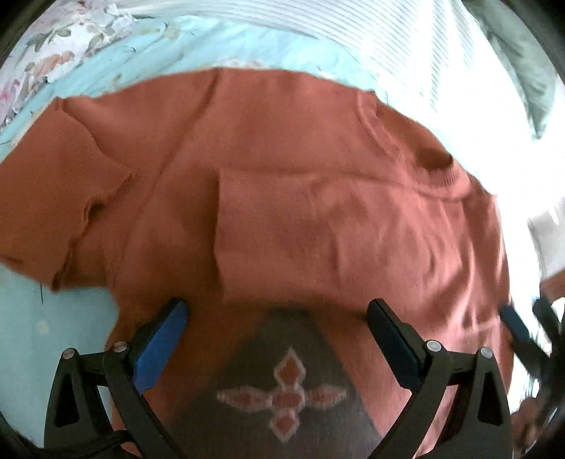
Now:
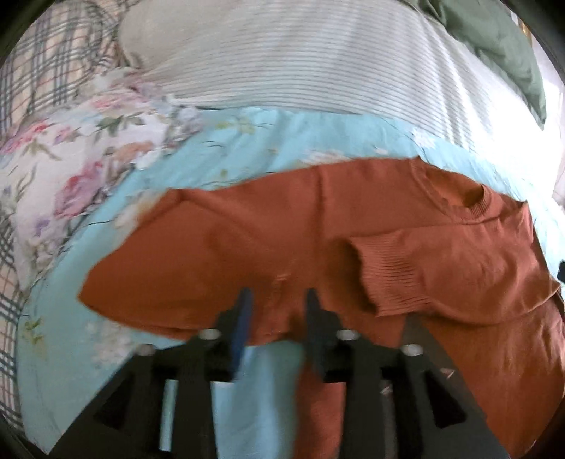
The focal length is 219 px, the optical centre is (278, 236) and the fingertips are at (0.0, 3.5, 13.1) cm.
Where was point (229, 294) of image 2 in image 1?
[52, 218]
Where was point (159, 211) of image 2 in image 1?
[37, 123]
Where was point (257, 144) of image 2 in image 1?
[171, 48]
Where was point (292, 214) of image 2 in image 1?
[161, 122]
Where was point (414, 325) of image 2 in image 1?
[290, 311]
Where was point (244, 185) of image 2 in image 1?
[129, 89]
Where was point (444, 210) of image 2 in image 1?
[393, 159]
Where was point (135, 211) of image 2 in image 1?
[28, 127]
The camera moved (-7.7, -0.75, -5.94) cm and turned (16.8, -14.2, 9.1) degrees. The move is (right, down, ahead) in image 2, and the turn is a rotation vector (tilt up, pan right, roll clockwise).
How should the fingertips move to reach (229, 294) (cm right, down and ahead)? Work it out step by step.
Same point in image 1: (52, 218)
Lens distortion: too large to triangulate
Depth by eye ~ 16.7 cm
Right of the camera ~ -3.9 cm
Down from the camera ~ 4.6 cm
Offset = (right, down, depth) - fingertips = (-3.9, 4.6, 16.7) - (0.0, 3.5, 13.1) = (-3.9, 1.1, 3.6) cm
Between the fingers? no
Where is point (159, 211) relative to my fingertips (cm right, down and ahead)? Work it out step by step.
Same point in image 1: (37, 123)
Lens distortion: too large to triangulate
Depth by eye ~ 21.5 cm
Right of the camera ~ -13.2 cm
Down from the camera ~ -2.8 cm
Offset = (right, down, depth) - fingertips = (-13.2, -2.8, 21.5) - (0.0, 3.5, 13.1) = (-13.2, -6.3, 8.4) cm
Between the fingers? no
